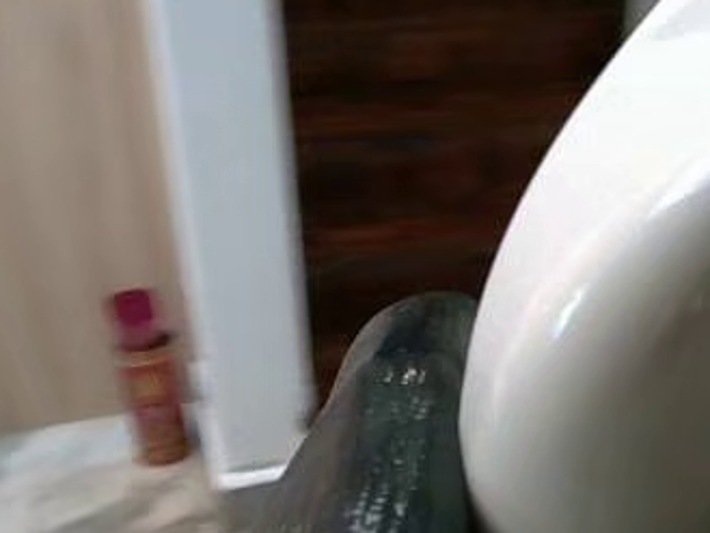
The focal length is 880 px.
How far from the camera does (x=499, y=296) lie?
5.9cm

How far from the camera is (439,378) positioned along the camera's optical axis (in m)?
0.066

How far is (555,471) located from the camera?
2.16 inches

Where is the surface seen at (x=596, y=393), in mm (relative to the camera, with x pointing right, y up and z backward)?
(15, -8, -52)

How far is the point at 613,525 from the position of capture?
55 mm

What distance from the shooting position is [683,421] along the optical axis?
0.053m

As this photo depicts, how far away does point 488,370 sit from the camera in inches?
2.29

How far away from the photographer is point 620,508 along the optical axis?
2.15 inches

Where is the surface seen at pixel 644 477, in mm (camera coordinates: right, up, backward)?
(18, -13, -54)

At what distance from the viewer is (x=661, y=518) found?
0.055 meters

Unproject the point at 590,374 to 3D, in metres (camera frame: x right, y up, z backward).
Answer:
(0.014, -0.007, -0.052)

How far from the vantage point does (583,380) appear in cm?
5.3
